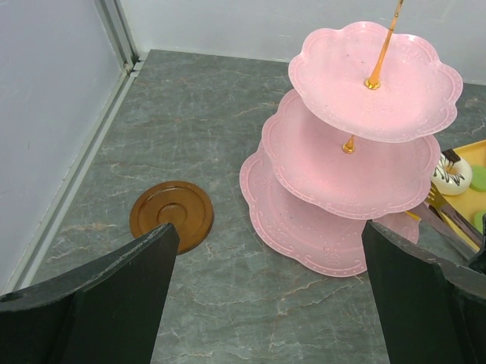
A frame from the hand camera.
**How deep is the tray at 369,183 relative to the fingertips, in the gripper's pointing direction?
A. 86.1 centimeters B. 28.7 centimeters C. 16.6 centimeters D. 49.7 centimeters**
C. 16.6 centimeters

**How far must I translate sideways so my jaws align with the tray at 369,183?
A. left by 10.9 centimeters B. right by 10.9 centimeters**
B. right by 10.9 centimeters

